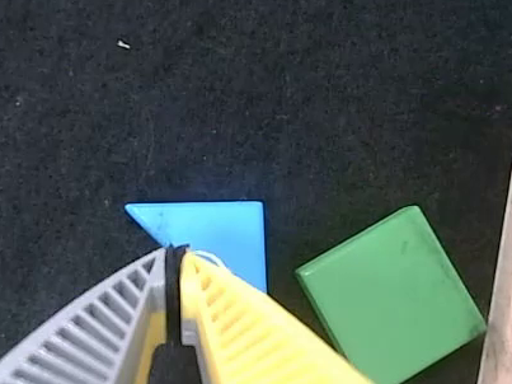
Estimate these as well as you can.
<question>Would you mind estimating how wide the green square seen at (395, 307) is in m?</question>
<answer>0.035</answer>
